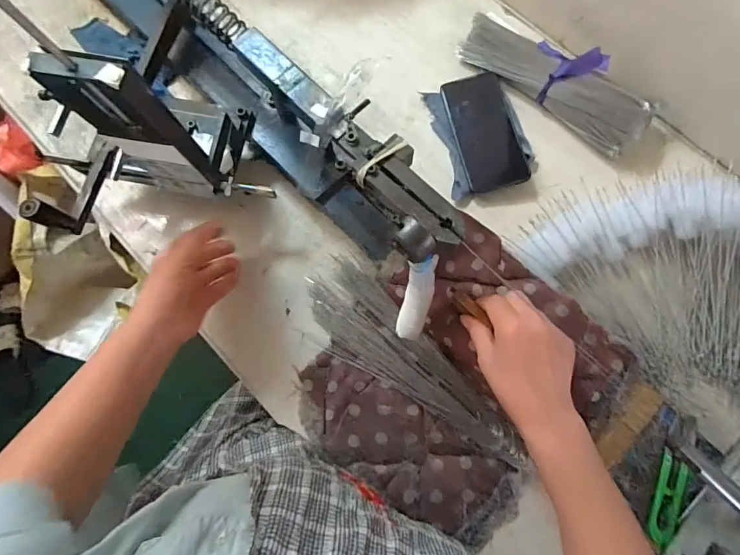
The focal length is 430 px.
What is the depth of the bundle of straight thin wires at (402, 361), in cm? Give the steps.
Edges: (334, 261), (518, 467)
True span across the view ≈ 30.0 cm
Span in the image = sqrt((518 - 334)^2 + (467 - 261)^2) = 276 px
Depth = focal length * true span / span in the image = 430 * 30.0 / 276 = 46.7 cm
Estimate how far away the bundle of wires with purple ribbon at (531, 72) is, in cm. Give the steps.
Edges: (470, 27), (639, 137)
True span across the view ≈ 26.2 cm
Span in the image = sqrt((639 - 470)^2 + (137 - 27)^2) = 202 px
Depth = focal length * true span / span in the image = 430 * 26.2 / 202 = 55.8 cm
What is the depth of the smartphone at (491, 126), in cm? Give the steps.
Edges: (470, 76), (503, 188)
True span across the view ≈ 15.2 cm
Span in the image = sqrt((503 - 470)^2 + (188 - 76)^2) = 117 px
Depth = focal length * true span / span in the image = 430 * 15.2 / 117 = 55.9 cm
